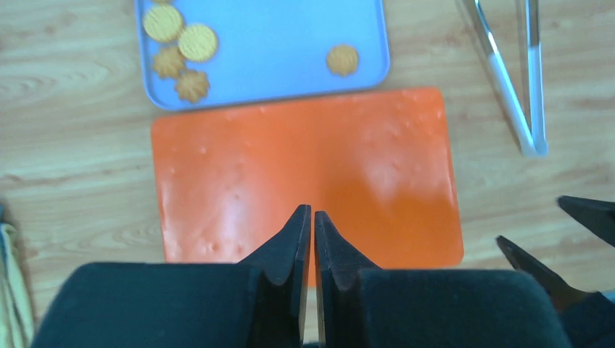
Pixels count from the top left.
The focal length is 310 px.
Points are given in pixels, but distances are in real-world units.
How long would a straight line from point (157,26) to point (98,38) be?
7.6 centimetres

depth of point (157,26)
39.4 centimetres

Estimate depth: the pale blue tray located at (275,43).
40.3 centimetres

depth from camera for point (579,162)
42.0 centimetres

